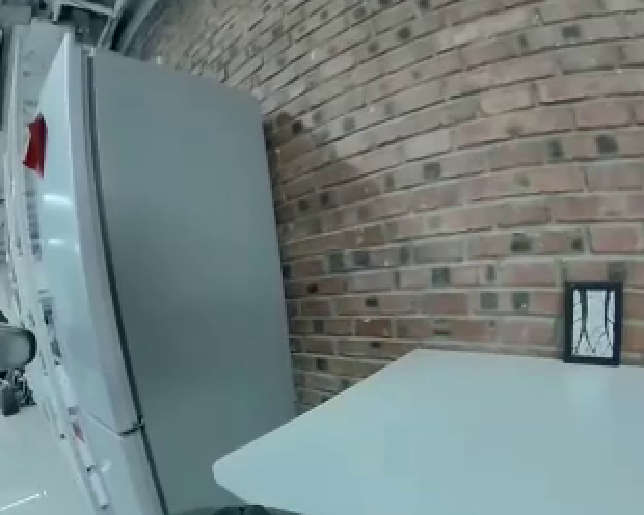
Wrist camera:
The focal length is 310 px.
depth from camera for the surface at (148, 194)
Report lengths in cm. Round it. 61 cm.
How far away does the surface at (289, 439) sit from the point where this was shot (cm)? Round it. 35 cm.
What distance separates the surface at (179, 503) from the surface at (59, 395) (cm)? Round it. 66 cm.
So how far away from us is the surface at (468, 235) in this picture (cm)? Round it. 70 cm.
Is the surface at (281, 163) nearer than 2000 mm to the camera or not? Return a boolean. True
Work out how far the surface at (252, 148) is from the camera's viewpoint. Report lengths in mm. 905 mm.
